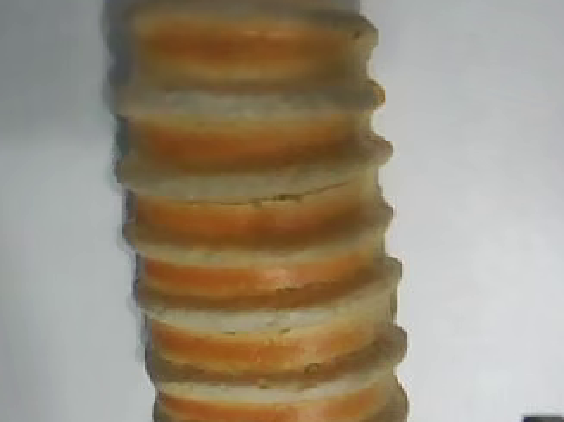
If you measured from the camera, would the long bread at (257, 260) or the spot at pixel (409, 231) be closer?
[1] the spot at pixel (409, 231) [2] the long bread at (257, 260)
[2] the long bread at (257, 260)
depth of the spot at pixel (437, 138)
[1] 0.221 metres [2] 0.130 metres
[1] 0.221 metres
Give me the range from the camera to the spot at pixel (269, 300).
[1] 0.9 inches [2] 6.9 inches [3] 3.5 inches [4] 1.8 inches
[2] 6.9 inches
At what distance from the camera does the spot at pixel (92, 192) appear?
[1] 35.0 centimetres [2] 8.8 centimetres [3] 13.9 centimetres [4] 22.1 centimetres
[4] 22.1 centimetres
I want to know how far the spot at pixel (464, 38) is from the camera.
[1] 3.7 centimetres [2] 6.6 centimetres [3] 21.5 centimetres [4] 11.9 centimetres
[3] 21.5 centimetres
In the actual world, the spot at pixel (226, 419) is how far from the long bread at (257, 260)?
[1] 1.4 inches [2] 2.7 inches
[1] 1.4 inches
